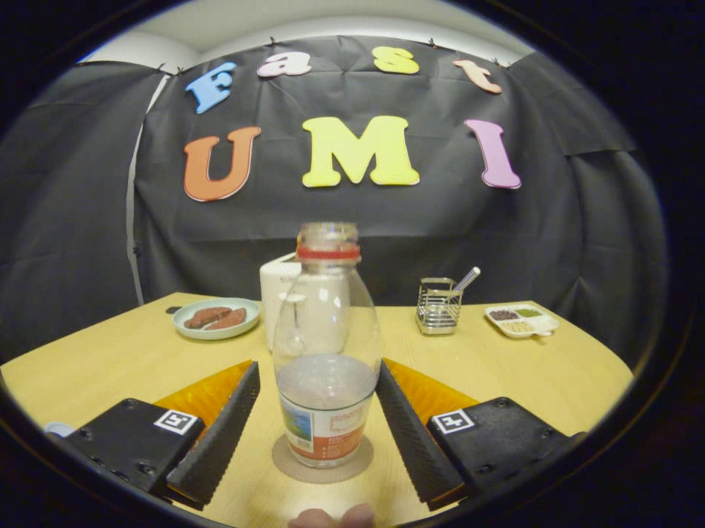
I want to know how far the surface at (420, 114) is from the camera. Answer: Approx. 62.2 centimeters.
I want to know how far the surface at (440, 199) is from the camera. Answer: Approx. 63.2 centimeters.
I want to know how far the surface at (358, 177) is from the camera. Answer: Approx. 65.5 centimeters.
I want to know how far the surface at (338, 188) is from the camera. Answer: Approx. 66.1 centimeters.
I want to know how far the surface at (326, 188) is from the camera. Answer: Approx. 66.4 centimeters.
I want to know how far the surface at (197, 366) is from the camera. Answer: Approx. 28.1 centimeters.
